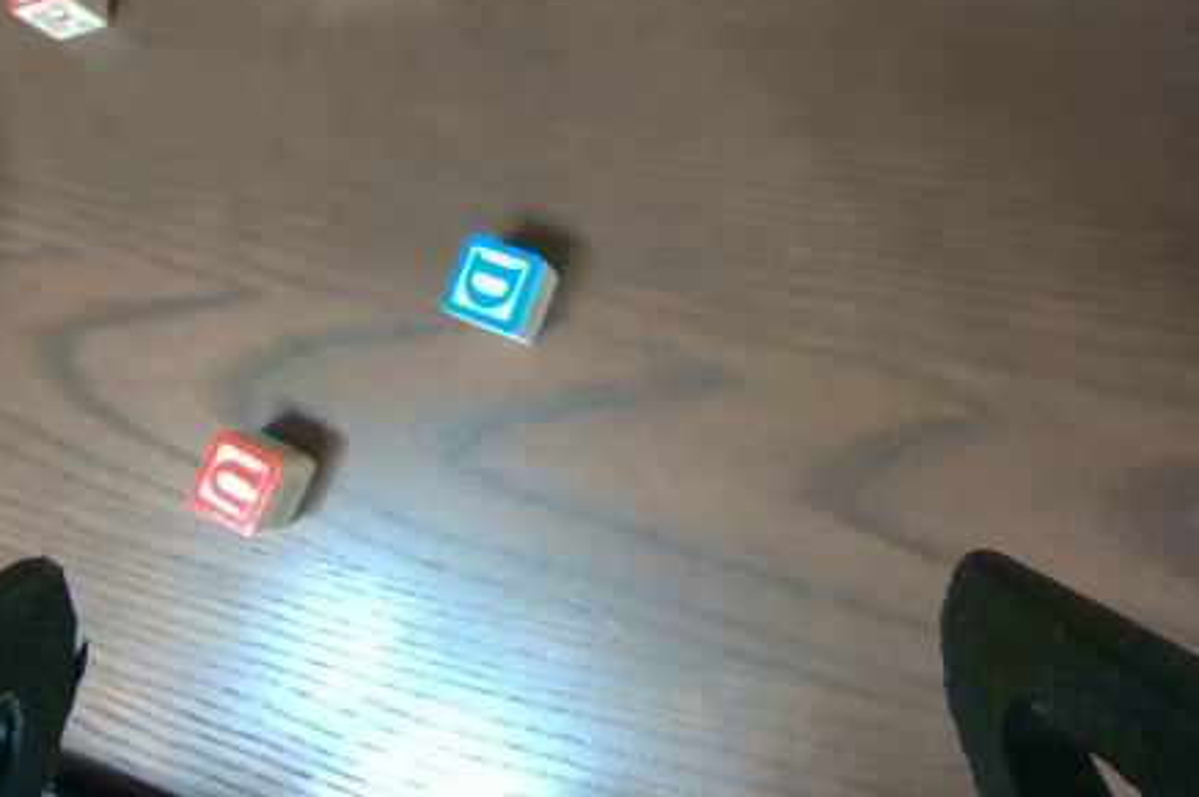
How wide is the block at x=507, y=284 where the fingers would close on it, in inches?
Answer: 1.4 inches
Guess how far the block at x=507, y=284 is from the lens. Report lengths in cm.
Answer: 31.6 centimetres
